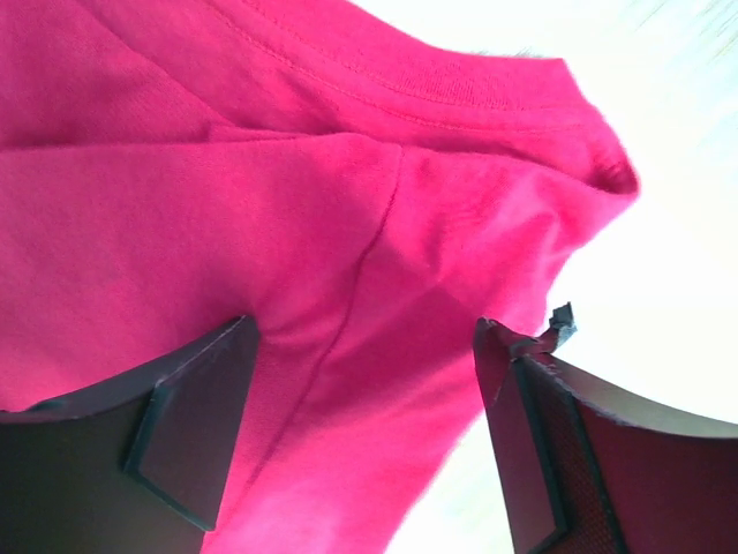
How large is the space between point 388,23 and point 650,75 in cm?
10.1

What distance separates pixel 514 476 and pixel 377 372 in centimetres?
6.2

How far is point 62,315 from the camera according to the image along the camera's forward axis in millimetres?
139

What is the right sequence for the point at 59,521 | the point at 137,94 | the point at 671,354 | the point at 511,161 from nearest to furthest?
1. the point at 59,521
2. the point at 137,94
3. the point at 511,161
4. the point at 671,354

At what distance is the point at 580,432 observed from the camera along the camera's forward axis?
7.8 cm

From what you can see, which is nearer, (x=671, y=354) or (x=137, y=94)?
(x=137, y=94)

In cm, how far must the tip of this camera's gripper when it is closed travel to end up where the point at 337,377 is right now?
2.5

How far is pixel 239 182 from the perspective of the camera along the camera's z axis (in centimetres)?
13.7

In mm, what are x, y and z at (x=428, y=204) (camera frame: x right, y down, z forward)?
(19, -24, 150)

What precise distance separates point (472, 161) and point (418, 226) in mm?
27

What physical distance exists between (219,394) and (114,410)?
47 millimetres

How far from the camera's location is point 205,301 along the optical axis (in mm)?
147

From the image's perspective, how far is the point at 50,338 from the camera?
14.1 cm

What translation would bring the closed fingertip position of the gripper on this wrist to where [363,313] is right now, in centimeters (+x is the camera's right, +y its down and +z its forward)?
(0.0, -0.5, 0.8)

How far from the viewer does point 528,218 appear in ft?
0.515

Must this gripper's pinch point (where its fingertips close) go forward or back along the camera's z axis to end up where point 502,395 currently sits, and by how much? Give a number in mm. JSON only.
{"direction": "back", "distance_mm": 25}

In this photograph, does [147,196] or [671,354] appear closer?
[147,196]

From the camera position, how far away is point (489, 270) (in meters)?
0.160

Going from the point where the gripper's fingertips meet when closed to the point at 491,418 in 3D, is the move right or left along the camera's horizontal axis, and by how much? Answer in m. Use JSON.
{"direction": "right", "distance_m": 0.039}

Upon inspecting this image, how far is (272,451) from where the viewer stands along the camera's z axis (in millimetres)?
165

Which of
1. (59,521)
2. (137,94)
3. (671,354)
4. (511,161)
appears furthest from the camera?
(671,354)

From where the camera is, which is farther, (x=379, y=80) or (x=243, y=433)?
(x=243, y=433)

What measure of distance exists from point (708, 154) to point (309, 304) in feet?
0.552

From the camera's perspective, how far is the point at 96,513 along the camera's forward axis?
0.225ft

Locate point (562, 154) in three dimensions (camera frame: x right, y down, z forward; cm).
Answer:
(6.7, -4.3, 15.7)

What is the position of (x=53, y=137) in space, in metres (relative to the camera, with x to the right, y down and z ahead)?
(-0.090, -0.040, 0.127)

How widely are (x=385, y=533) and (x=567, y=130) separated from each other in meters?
0.174
